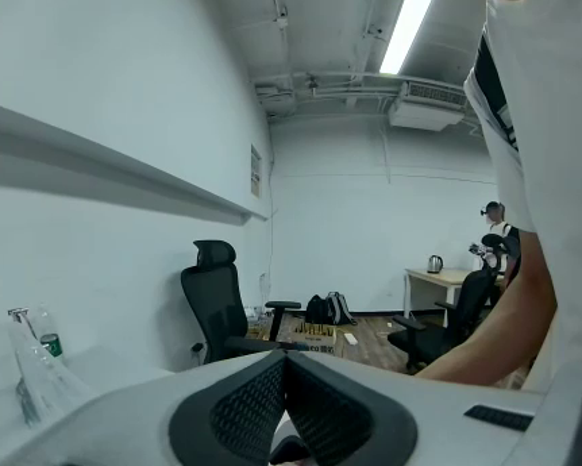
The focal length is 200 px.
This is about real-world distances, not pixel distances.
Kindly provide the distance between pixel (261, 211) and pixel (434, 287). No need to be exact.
approx. 8 ft
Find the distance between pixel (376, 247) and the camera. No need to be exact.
approx. 8 ft
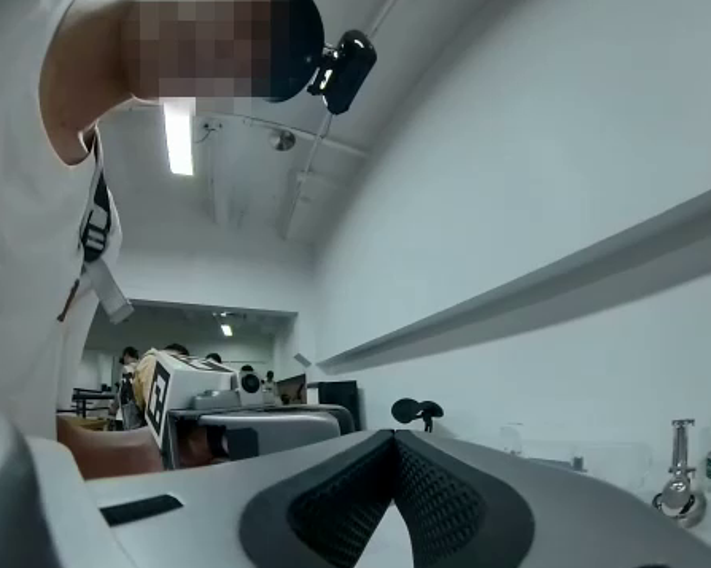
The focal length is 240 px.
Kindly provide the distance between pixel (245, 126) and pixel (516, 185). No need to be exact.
approx. 7 ft
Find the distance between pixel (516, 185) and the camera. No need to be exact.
approx. 2 ft
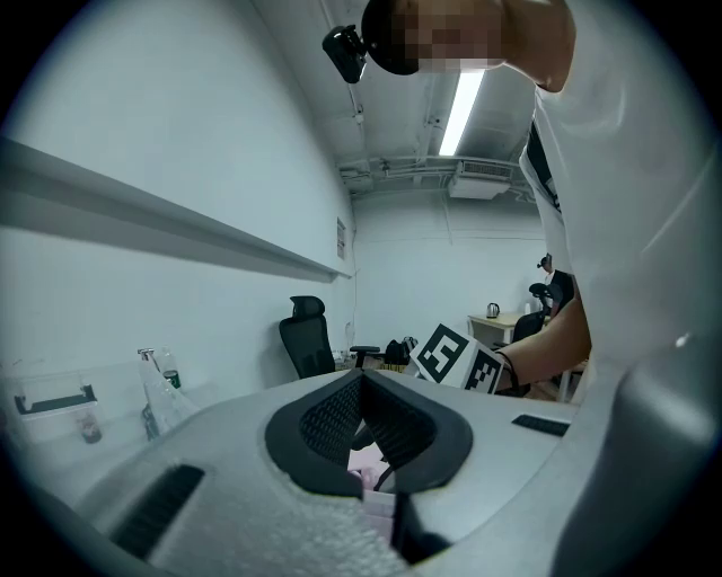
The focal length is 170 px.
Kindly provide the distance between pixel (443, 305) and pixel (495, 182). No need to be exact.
approx. 6 ft
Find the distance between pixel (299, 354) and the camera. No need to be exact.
approx. 3 ft
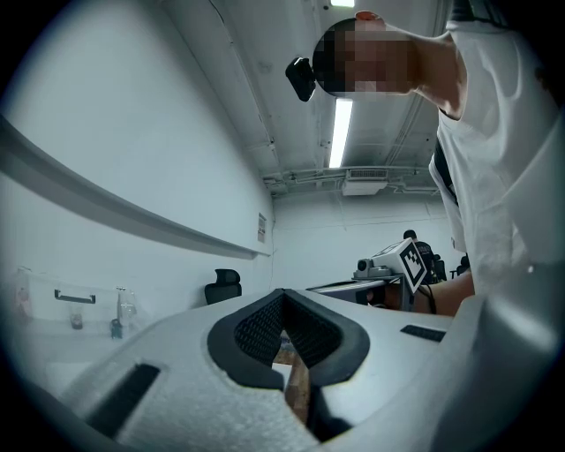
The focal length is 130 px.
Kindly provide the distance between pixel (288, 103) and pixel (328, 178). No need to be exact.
approx. 5 ft
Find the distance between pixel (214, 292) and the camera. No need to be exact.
approx. 4 ft
